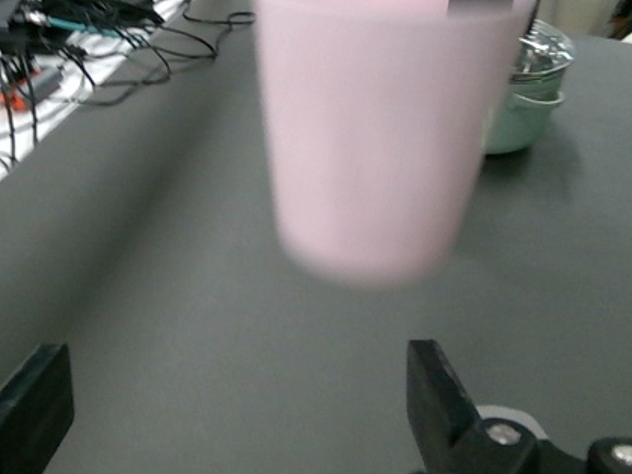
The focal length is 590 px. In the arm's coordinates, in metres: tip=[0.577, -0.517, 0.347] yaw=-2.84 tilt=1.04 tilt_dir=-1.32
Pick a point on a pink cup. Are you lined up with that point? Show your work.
Pink cup: pixel (385, 77)
Going straight down, the gripper lands: below the picture
Gap right in the picture ≈ 0.047 m
Gap up in the picture ≈ 0.090 m
Picture right, in the arm's axes = (cos(yaw), sin(yaw)) = (cos(-2.84), sin(-2.84)) = (-0.955, -0.297)
Picture up, in the arm's axes = (-sin(yaw), cos(yaw)) = (0.297, -0.955)
Move = gap right × picture right + gap up × picture up = 0.047 × (-0.955, -0.297) + 0.090 × (0.297, -0.955) = (-0.018, -0.100) m
Target = tip + move = (0.577, -0.517) + (-0.018, -0.100) = (0.559, -0.617) m
Length of the move = √((-0.018)² + (-0.100)²) = 0.102 m
Lined up (within 0.02 m)? 0.102 ≥ 0.02, so no
